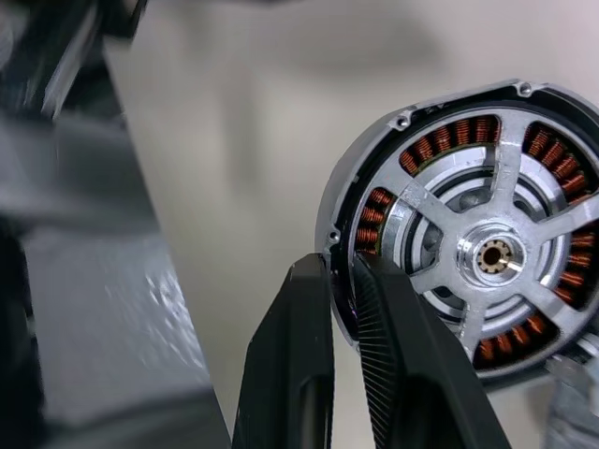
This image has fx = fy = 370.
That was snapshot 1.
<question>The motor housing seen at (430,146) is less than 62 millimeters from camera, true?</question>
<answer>No.</answer>
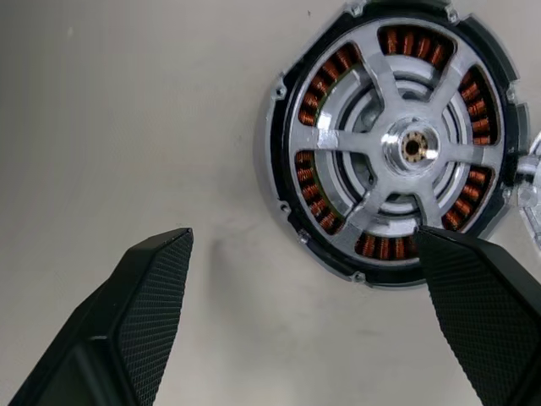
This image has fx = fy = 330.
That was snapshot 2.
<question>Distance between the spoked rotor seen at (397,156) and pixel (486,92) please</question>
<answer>45 millimeters.</answer>
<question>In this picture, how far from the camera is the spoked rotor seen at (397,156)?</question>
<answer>103 millimeters.</answer>
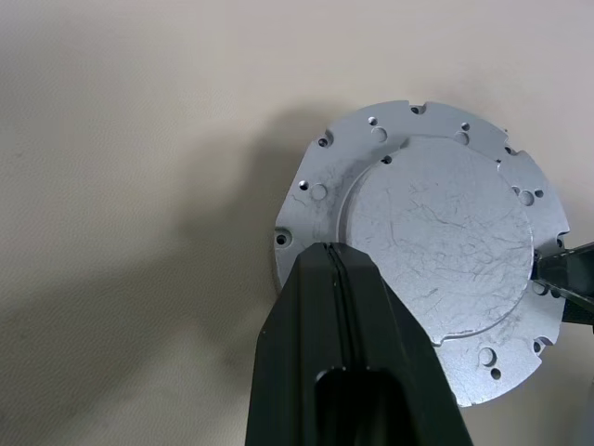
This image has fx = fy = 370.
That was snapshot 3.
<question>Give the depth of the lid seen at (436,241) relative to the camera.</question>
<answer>105 millimeters.</answer>
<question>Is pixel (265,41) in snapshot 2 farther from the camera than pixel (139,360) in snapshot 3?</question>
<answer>Yes.</answer>
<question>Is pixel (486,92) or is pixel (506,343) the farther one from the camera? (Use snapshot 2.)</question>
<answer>Pixel (486,92).</answer>
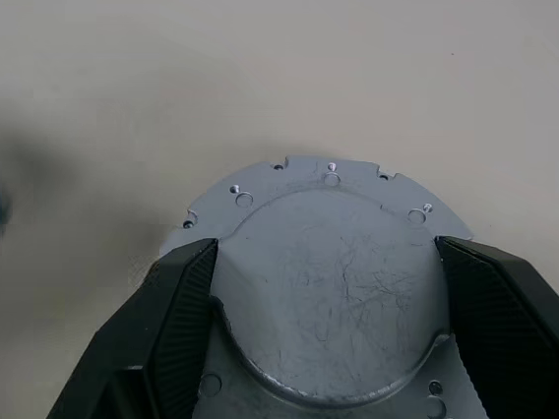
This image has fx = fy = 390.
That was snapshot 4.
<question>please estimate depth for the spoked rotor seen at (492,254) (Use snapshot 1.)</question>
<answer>91 millimeters.</answer>
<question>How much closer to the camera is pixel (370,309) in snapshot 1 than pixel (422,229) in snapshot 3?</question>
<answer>29 millimeters.</answer>
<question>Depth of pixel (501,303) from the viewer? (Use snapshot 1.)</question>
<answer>93 millimeters.</answer>
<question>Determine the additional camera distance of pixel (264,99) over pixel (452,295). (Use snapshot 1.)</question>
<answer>62 millimeters.</answer>
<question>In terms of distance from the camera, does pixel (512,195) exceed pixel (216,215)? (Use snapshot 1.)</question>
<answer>No.</answer>
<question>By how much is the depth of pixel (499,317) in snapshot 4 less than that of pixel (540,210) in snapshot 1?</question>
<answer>25 millimeters.</answer>
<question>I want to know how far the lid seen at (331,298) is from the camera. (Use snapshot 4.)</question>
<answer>89 millimeters.</answer>
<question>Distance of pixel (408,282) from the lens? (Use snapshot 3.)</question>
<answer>102 millimeters.</answer>
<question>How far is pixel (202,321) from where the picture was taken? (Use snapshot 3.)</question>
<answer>108 millimeters.</answer>
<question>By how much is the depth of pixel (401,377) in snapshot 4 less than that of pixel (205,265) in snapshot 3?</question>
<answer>32 millimeters.</answer>
